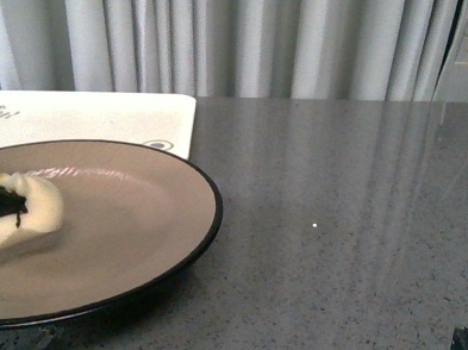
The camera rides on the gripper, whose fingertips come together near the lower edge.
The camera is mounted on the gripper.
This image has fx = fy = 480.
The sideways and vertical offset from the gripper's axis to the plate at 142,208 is 2.3 in to the left and 3.4 in down.
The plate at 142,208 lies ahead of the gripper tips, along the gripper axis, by 9.2 in.
